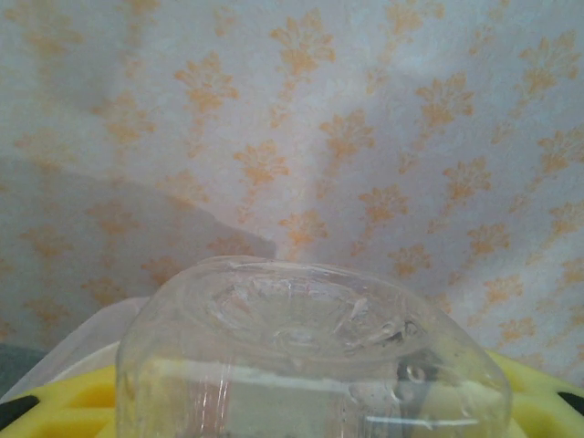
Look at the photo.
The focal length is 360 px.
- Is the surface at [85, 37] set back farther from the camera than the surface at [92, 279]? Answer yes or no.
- No.
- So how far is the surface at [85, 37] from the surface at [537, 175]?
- 465 millimetres.
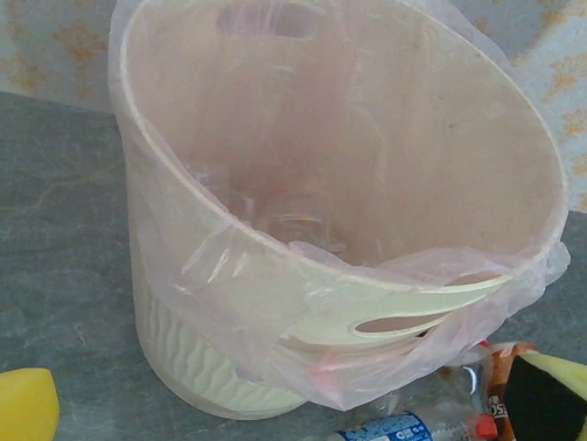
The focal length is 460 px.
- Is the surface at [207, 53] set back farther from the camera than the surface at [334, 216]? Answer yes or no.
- No.
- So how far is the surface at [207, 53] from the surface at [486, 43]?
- 202 millimetres.
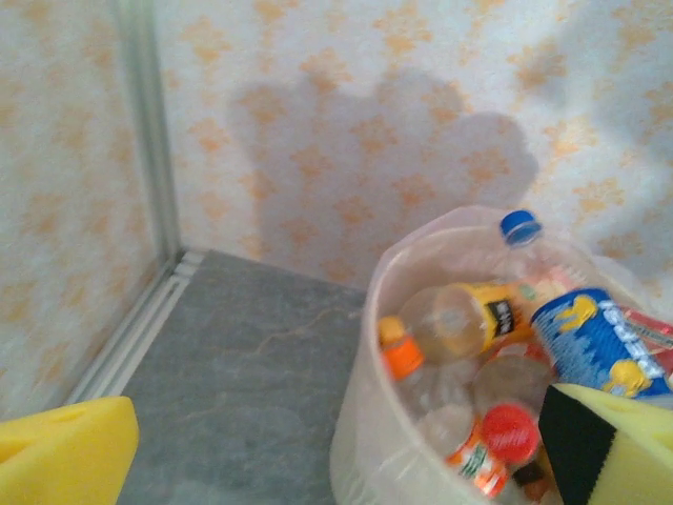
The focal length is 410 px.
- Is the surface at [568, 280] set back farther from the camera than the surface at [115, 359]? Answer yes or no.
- No.
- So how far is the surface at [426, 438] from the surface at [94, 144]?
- 456 millimetres.
